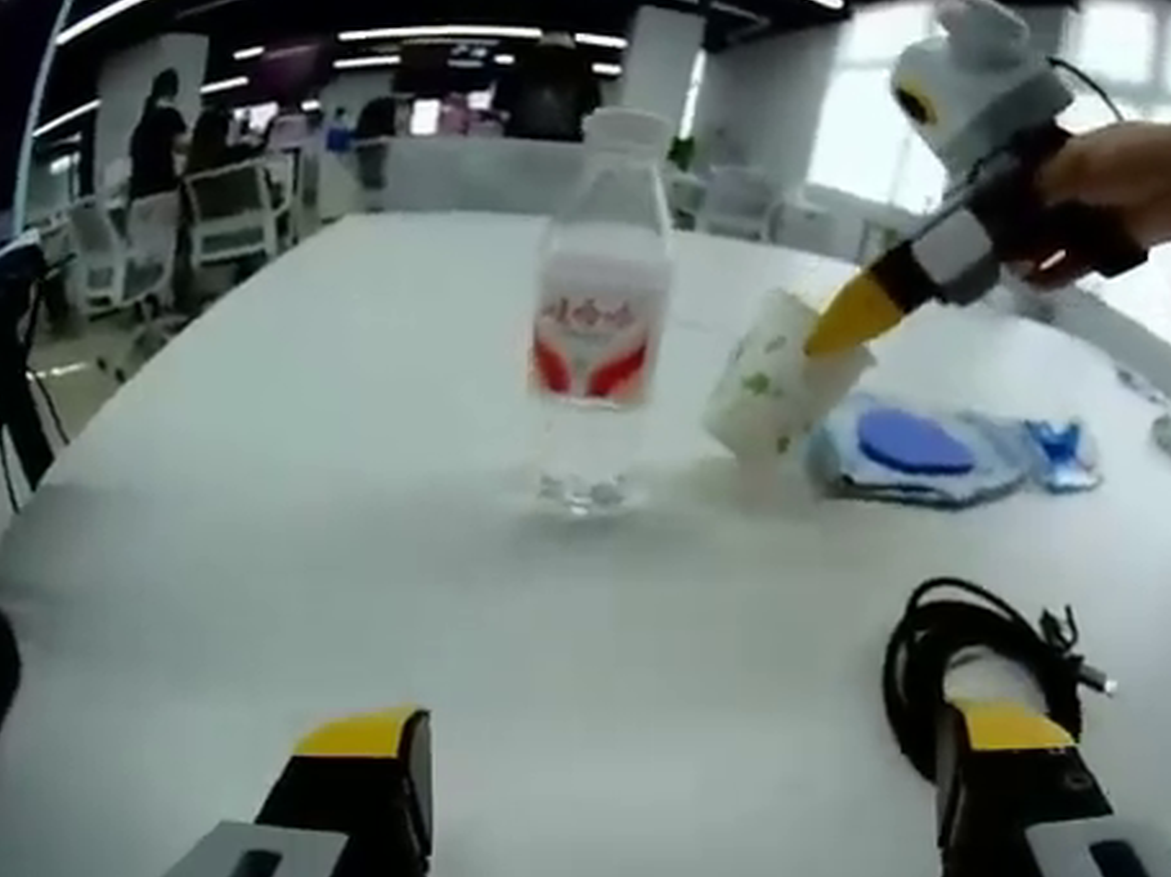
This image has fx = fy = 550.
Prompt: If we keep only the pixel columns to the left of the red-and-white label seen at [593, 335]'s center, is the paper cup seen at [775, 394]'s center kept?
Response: no

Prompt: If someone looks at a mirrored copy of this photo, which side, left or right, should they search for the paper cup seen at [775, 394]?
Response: left

